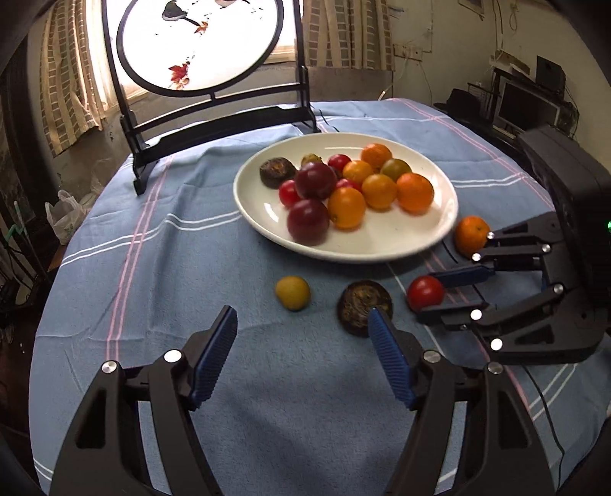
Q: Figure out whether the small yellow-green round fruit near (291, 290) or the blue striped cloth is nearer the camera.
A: the blue striped cloth
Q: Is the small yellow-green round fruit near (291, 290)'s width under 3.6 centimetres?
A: yes
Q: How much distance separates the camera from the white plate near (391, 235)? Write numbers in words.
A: twenty-two centimetres
